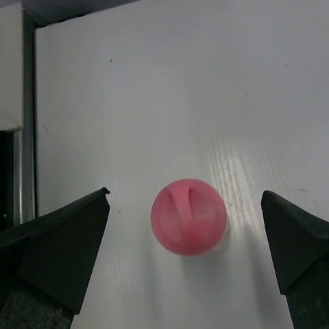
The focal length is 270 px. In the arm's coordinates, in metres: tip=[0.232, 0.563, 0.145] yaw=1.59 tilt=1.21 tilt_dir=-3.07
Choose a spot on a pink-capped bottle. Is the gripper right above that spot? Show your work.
Pink-capped bottle: at (189, 216)
Going straight down, the gripper lands at: (184, 196)
Gap right in the image ≈ 0.005 m
Gap up in the image ≈ -0.012 m
Image right, in the arm's axes = (cos(yaw), sin(yaw)) = (cos(1.59), sin(1.59)) = (-0.019, 1.000)
Image up, in the arm's axes = (-sin(yaw), cos(yaw)) = (-1.000, -0.019)
Move = gap right · image right + gap up · image up = 0.005 · (-0.019, 1.000) + (-0.012) · (-1.000, -0.019) = (0.012, 0.005) m
Target = tip + move = (0.232, 0.563) + (0.012, 0.005) = (0.244, 0.568) m
Distance to move = √(0.012² + 0.005²) = 0.013 m
Lined up (within 0.02 m)? 0.013 < 0.02, so yes
